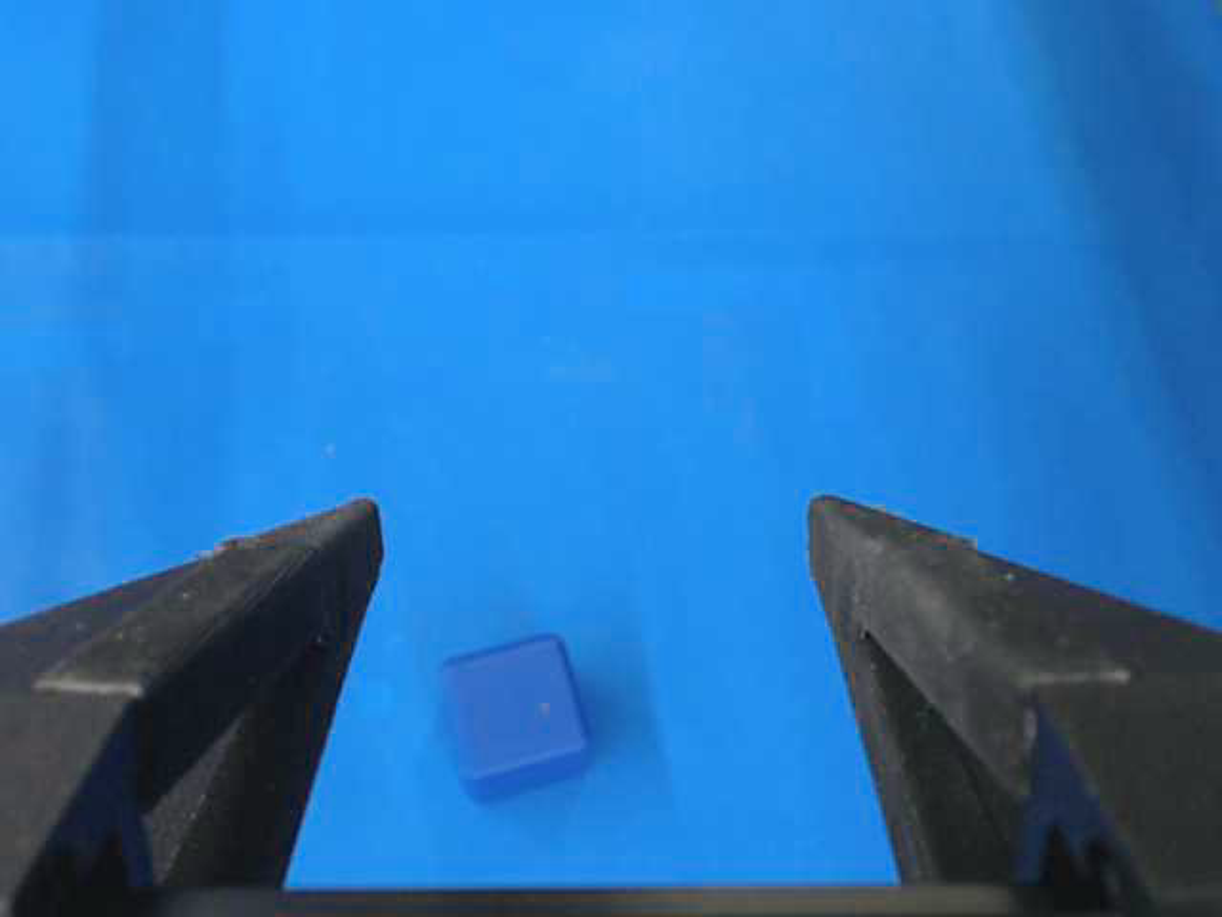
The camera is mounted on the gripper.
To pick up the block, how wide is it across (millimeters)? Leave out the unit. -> 40
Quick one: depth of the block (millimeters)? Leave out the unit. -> 377
